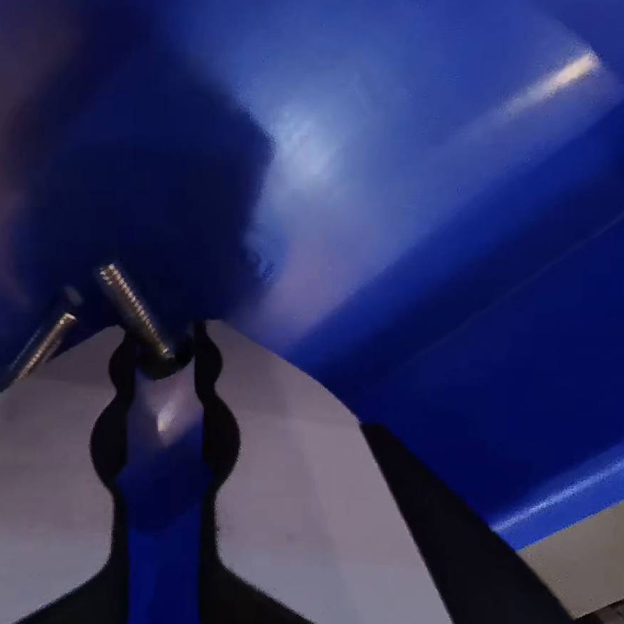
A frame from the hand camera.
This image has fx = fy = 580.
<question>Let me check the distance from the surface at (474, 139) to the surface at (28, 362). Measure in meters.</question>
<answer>0.110 m</answer>
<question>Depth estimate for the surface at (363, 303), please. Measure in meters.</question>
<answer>0.151 m</answer>
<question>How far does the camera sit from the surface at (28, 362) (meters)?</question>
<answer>0.127 m</answer>
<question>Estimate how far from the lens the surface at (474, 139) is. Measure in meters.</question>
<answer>0.136 m</answer>
